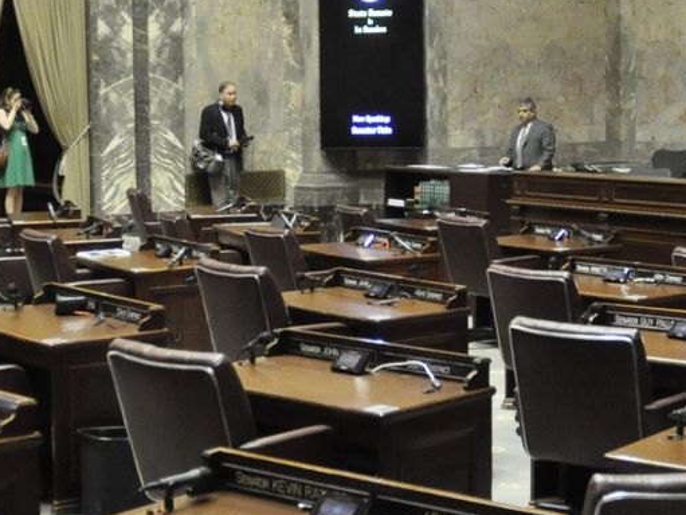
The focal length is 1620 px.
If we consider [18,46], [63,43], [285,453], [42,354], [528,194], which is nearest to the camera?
[285,453]

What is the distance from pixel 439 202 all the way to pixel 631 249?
3.17 m

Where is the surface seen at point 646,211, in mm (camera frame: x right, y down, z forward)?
(2030, -303, 10891)

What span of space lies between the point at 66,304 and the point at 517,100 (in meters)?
11.0

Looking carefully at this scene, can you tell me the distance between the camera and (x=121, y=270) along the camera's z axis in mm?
8187

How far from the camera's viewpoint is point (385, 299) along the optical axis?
6.96 meters

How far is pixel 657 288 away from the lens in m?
7.41

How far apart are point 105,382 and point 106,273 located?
256 cm

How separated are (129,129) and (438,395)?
39.4ft

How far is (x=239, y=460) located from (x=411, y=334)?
2918 millimetres

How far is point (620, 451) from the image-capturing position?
399cm

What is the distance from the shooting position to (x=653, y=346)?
5.58m

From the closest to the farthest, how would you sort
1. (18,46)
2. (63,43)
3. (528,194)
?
(528,194), (63,43), (18,46)

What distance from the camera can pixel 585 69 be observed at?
17.4 meters

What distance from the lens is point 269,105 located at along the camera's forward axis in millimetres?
16997

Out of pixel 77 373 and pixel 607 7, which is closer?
pixel 77 373

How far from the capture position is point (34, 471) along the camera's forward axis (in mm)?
4305

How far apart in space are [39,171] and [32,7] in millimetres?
3643

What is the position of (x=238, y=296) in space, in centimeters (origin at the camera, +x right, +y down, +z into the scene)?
(-43, 16, 668)

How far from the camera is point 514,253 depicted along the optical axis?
9786 millimetres

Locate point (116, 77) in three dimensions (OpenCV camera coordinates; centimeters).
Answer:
(-228, -181, 1634)

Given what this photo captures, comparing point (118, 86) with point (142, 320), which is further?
point (118, 86)

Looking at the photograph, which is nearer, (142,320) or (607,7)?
(142,320)
